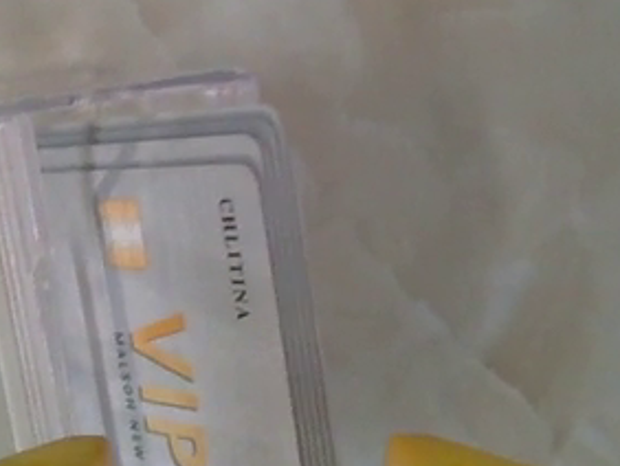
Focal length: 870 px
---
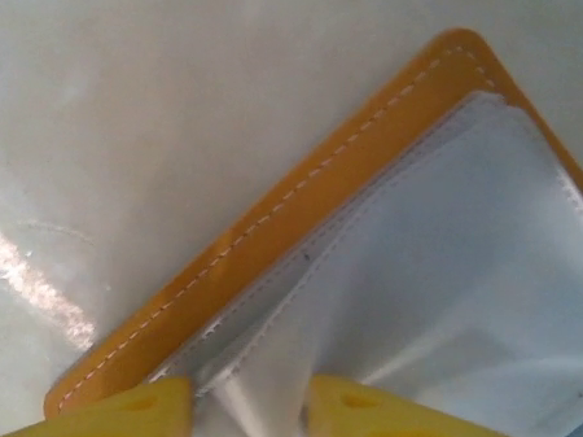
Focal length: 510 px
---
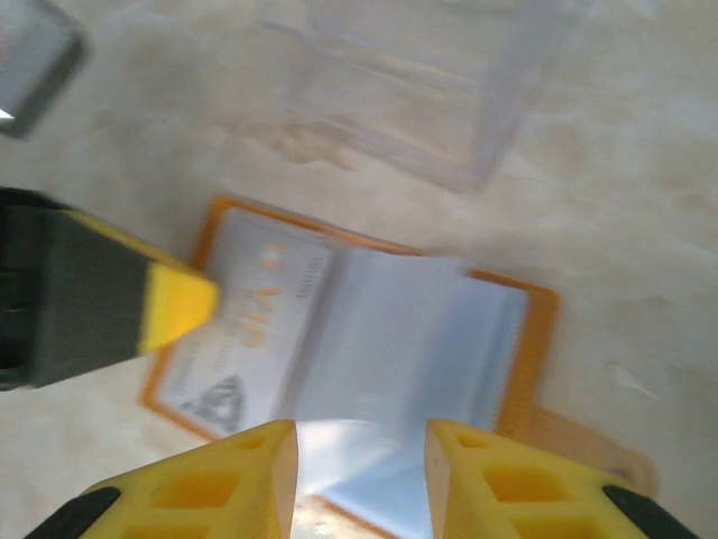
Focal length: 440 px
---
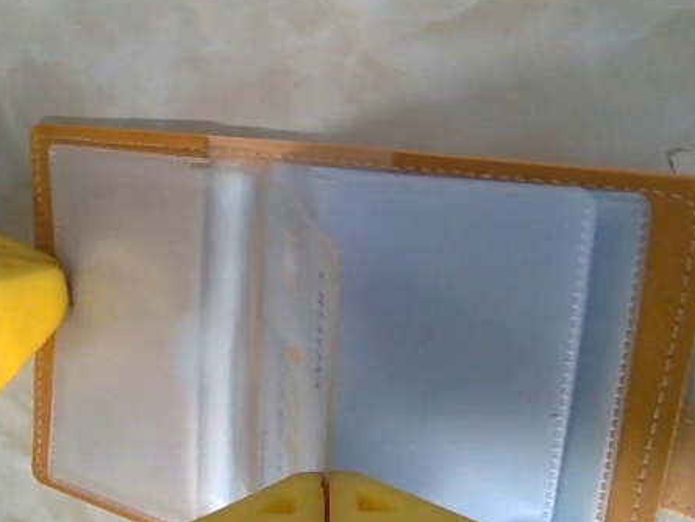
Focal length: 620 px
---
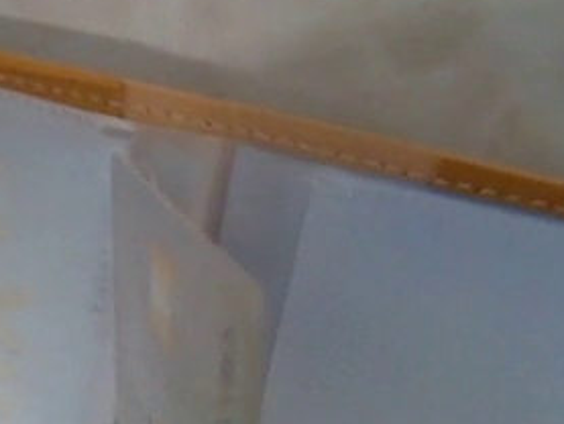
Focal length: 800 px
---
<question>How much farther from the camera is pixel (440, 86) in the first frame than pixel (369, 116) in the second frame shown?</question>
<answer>10.1 centimeters.</answer>
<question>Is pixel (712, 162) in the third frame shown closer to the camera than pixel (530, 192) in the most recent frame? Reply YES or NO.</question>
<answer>NO.</answer>
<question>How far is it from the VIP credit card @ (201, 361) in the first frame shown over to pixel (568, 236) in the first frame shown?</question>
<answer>Around 11.1 centimeters.</answer>
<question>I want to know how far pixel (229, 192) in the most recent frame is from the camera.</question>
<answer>Around 11.8 centimeters.</answer>
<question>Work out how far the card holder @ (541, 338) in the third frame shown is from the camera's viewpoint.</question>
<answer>Around 15.8 centimeters.</answer>
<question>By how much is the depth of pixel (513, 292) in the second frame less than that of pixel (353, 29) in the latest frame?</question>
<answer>2.1 centimeters.</answer>
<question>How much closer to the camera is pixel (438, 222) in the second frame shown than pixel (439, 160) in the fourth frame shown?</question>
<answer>3.3 centimeters.</answer>
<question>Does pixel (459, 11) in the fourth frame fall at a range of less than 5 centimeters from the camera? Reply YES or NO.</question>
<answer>NO.</answer>
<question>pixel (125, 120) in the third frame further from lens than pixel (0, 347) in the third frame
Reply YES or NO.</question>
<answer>YES.</answer>
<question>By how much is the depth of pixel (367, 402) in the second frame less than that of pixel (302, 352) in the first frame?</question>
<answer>4.5 centimeters.</answer>
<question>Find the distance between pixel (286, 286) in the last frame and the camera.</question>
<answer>Around 11.5 centimeters.</answer>
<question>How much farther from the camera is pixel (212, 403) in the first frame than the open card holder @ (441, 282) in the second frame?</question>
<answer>4.3 centimeters.</answer>
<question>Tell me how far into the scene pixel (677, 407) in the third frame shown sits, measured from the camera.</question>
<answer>Around 14.2 centimeters.</answer>
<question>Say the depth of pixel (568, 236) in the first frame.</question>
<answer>Around 21.0 centimeters.</answer>
